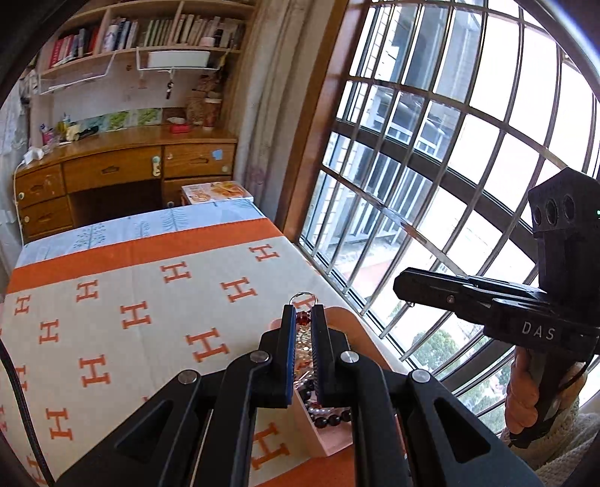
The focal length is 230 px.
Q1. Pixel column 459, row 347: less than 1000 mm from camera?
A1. yes

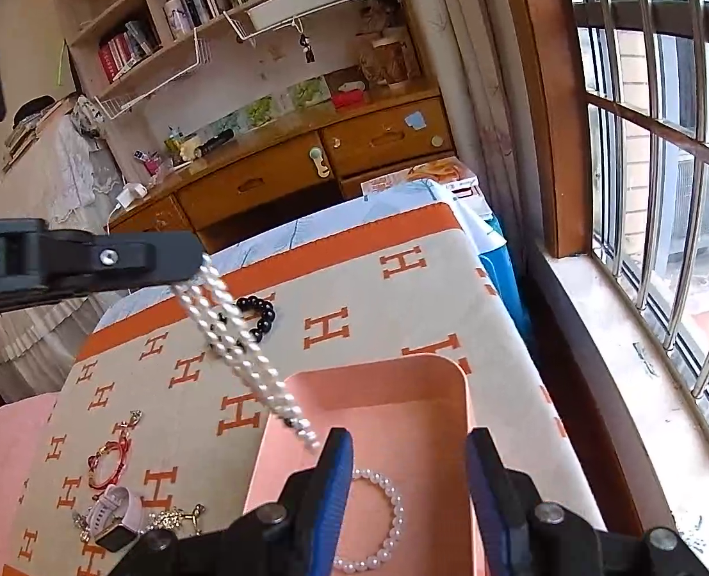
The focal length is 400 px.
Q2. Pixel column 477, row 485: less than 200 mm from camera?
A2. yes

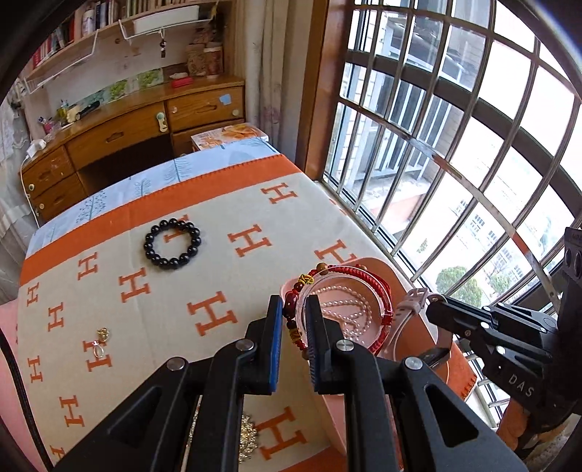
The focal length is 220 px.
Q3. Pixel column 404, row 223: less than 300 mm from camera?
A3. no

